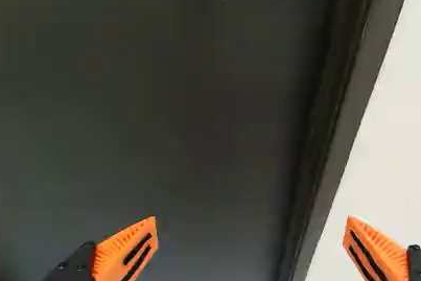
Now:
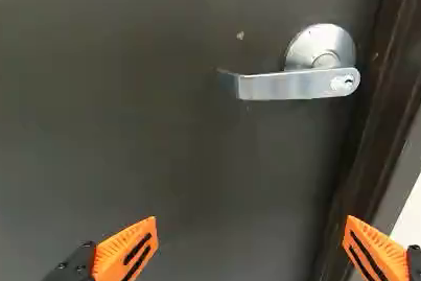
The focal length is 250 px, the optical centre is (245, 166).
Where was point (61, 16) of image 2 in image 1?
out of view
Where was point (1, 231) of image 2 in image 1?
[11, 116]
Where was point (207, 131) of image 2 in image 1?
[186, 20]
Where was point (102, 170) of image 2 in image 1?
[93, 58]
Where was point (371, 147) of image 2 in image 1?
[340, 40]
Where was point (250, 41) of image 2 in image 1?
out of view
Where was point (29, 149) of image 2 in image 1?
[29, 31]
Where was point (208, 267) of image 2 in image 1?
[195, 173]
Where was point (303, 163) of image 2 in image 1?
[280, 65]
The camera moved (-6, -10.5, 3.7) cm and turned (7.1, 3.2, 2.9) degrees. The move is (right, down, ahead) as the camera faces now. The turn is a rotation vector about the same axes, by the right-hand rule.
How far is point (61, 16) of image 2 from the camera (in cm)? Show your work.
Match in image 1: out of view, so can't triangulate
Depth ≈ 23.1 cm
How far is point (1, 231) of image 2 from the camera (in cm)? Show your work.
Match in image 1: (11, 116)
Lens distortion: too large to triangulate
Depth ≈ 34.8 cm
